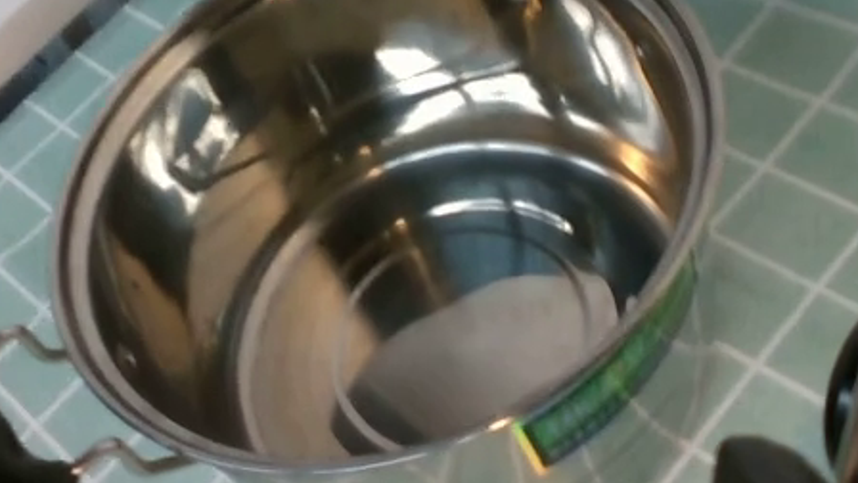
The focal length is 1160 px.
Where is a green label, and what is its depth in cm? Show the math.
Location: (550, 434)
Opposite edges: (529, 453), (689, 304)
Span in the image = sqrt((689 - 529)^2 + (453 - 304)^2) = 219 px
Actual span ≈ 6.9 cm
Distance = focal length * actual span / span in the image = 1160 * 6.9 / 219 = 36.5 cm
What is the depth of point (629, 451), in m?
0.381
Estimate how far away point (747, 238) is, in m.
0.462
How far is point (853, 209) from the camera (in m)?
0.454
